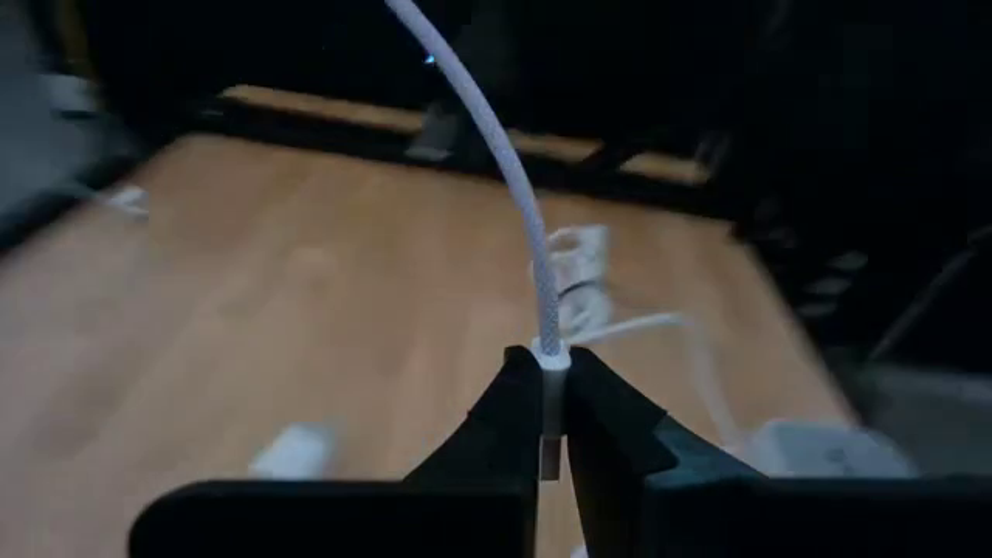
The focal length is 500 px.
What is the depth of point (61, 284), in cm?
39.7
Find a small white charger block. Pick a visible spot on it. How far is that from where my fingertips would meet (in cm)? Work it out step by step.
Where the fingertips would meet: at (546, 371), depth ≈ 11.0 cm
Small white charger block: at (295, 459), depth ≈ 28.2 cm
Ahead = object depth - fingertip depth = 28.2 - 11.0 = 17.2 cm
Right of the fingertips ≈ -12.5 cm
Down from the fingertips ≈ 8.0 cm
Straight-line distance = √(ahead² + right² + down²) = √(17.2² + (-12.5)² + 8.0²) = 22.7 cm
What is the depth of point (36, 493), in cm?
27.5
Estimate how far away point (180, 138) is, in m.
0.615
